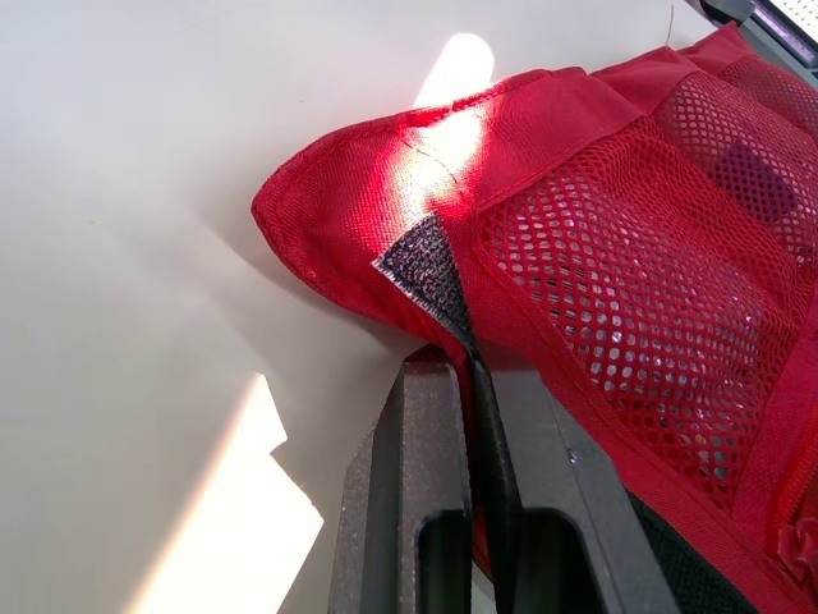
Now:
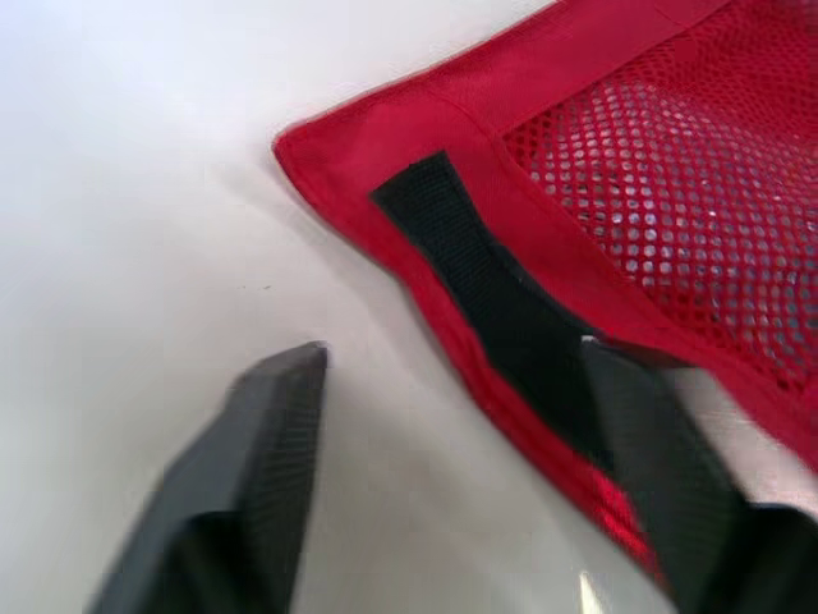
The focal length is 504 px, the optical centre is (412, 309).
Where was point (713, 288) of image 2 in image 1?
[665, 394]
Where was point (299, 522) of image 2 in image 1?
on the gripper
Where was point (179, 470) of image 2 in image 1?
on the gripper
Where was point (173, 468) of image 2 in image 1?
on the gripper
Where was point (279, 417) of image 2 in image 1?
on the gripper
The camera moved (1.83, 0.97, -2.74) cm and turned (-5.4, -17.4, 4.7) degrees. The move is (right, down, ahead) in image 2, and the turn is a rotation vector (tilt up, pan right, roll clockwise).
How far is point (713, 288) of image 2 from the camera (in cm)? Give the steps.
Same point in image 1: (665, 394)
Lens distortion: small
Corrected for the turn = (665, 394) rotated by (5.4, 17.4, -4.7) degrees = (901, 327)
Shift in x = 901 - 713 = 188 px
Pixels from centre = 901 - 412 = 489 px
Depth = (focal length * move right - pixels from centre * move ahead) / shift = (504 * 1.83 - 489 * (-2.74)) / 188 = (922.32 - (-1339.86)) / 188 = 2262.18 / 188 = 12.0 cm
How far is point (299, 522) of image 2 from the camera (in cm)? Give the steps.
Same point in image 1: it moves with the camera, so can't triangulate
Depth by eye ≈ 7.6 cm
